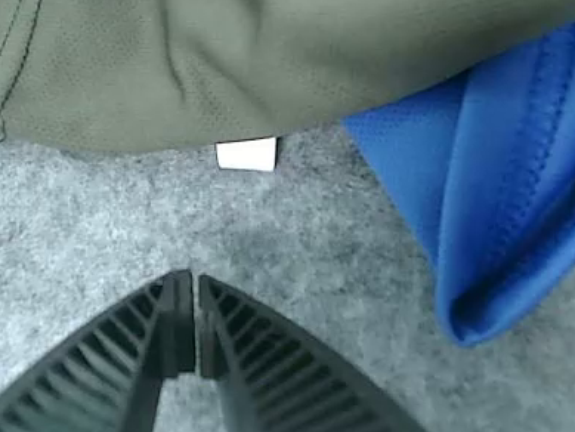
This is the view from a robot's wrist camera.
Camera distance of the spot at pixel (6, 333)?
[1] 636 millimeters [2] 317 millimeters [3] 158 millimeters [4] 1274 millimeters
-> 3
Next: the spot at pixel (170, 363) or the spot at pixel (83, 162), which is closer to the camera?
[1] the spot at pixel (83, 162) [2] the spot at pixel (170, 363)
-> 2
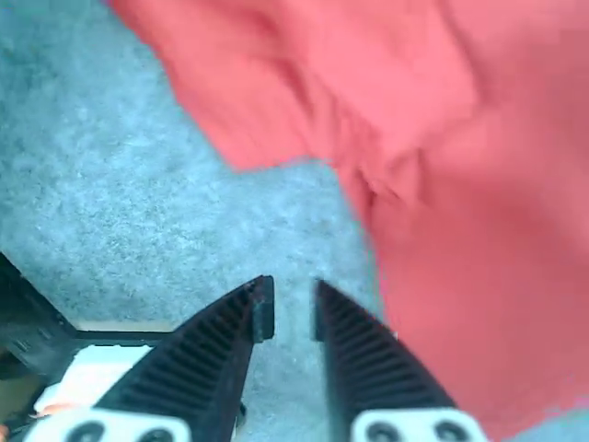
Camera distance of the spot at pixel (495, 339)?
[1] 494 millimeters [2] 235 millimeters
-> 2
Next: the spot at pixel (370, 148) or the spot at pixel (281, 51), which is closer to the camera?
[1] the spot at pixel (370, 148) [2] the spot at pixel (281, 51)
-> 2
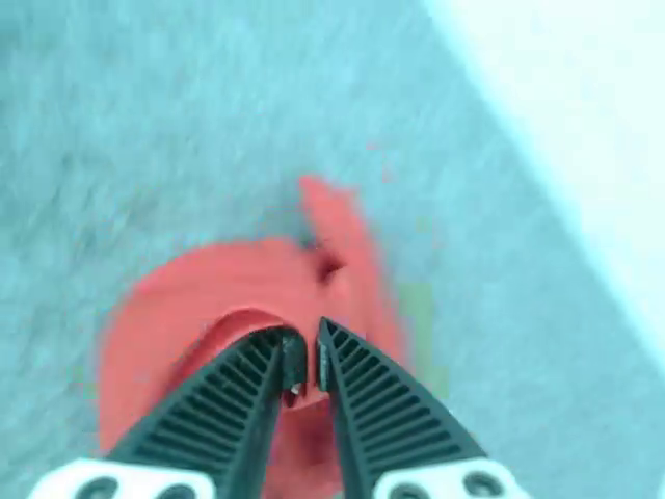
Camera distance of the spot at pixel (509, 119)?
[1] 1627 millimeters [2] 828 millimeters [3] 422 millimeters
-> 3
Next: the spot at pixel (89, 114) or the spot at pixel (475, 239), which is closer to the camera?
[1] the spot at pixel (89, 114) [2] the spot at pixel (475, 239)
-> 1
